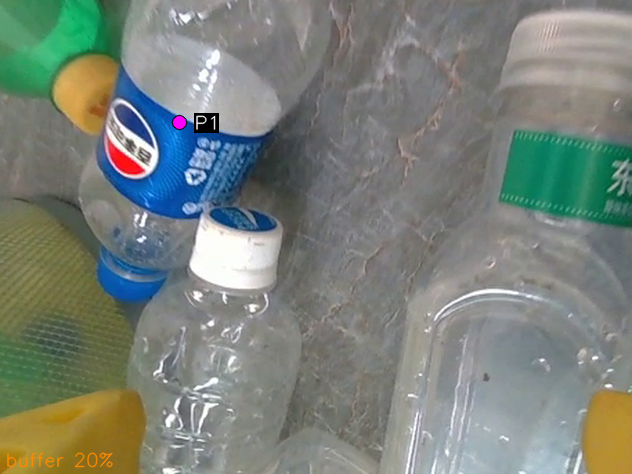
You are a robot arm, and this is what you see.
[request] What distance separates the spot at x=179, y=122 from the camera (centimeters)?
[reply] Estimated at 17.1cm.
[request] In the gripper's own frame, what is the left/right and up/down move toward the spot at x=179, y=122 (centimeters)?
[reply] It needs 5.9cm left and 2.4cm up.
